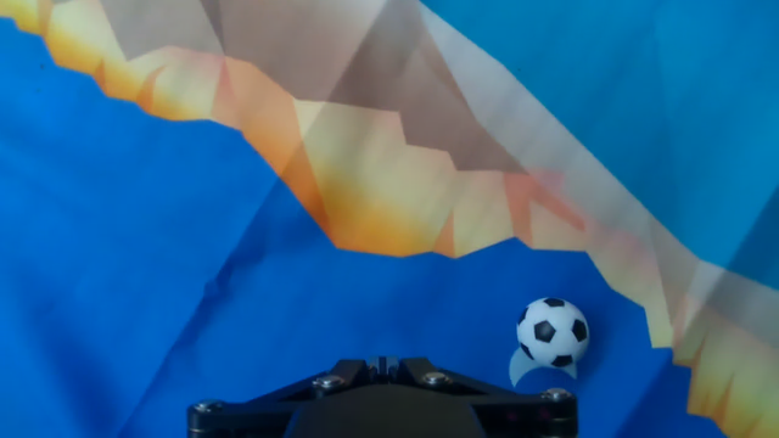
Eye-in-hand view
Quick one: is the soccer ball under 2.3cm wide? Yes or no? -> No
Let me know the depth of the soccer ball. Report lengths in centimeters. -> Around 27.5cm
